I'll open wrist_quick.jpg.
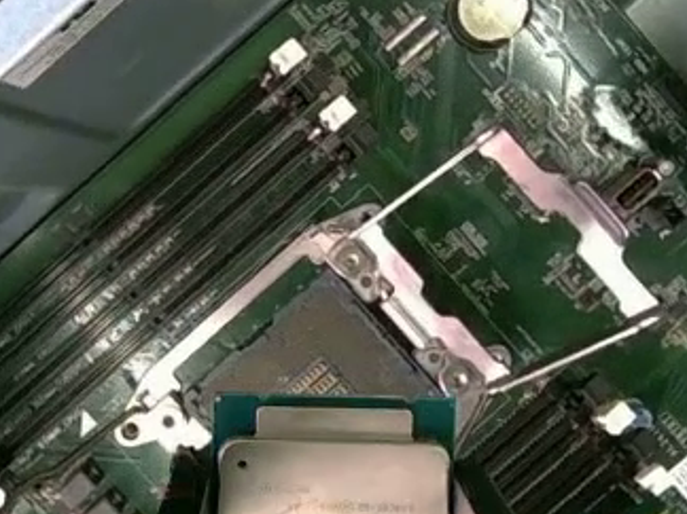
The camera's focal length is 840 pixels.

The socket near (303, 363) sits 24.9 centimeters from the camera.
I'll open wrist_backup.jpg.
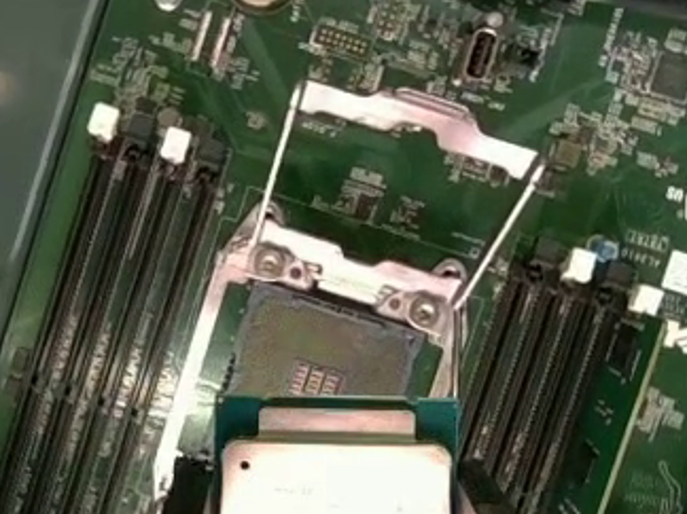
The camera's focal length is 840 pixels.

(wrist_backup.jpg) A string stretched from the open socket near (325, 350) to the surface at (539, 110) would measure 9.4 centimeters.
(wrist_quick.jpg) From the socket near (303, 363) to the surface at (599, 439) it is 8.9 centimeters.
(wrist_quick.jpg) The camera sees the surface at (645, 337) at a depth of 25.8 centimeters.
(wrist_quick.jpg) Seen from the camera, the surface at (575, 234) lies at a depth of 25.0 centimeters.
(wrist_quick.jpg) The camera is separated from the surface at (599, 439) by 25.3 centimeters.
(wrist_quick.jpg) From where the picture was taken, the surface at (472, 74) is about 24.8 centimeters away.
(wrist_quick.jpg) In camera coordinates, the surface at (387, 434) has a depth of 15.7 centimeters.
